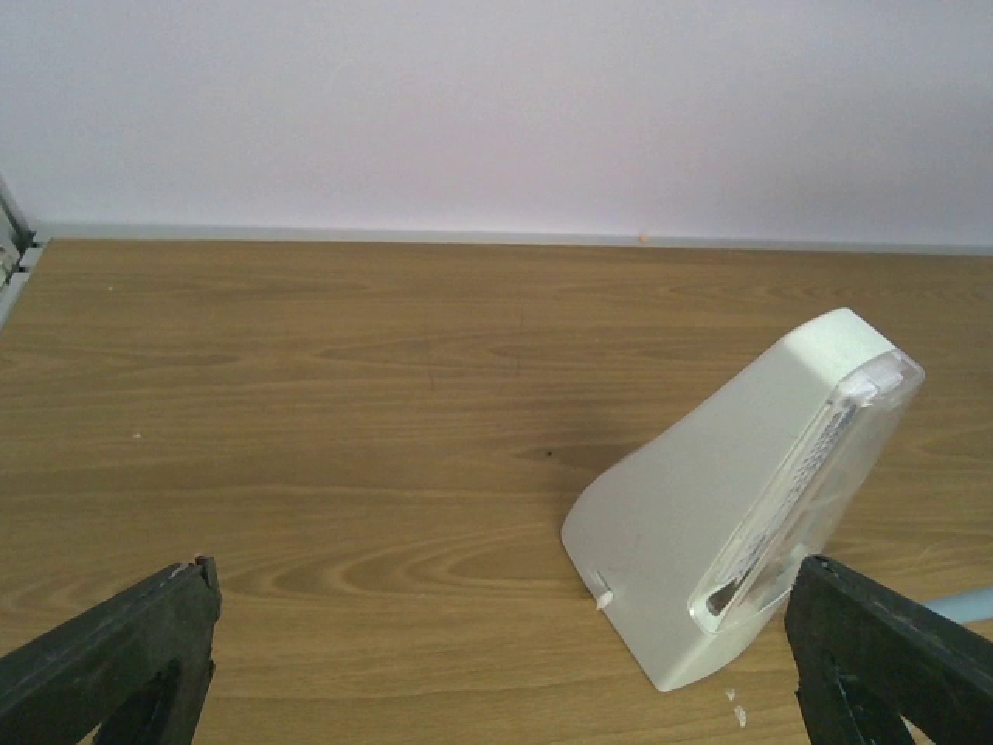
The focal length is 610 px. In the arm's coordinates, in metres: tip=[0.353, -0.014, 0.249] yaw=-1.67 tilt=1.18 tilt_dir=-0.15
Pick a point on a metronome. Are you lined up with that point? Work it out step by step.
Metronome: at (745, 512)
Going straight down, the gripper lands: below the image
Gap right in the image: about 0.111 m
Gap up in the image: about 0.080 m
Image right, in the arm's axes = (cos(yaw), sin(yaw)) = (cos(-1.67), sin(-1.67)) = (-0.099, -0.995)
Image up, in the arm's axes = (-sin(yaw), cos(yaw)) = (0.995, -0.099)
Move = gap right * image right + gap up * image up = 0.111 * (-0.099, -0.995) + 0.080 * (0.995, -0.099) = (0.069, -0.118) m
Target = tip + move = (0.353, -0.014) + (0.069, -0.118) = (0.422, -0.132) m
Distance to move = sqrt(0.069^2 + (-0.118)^2) = 0.137 m
Lined up (within 0.02 m)? 0.137 >= 0.02, so no
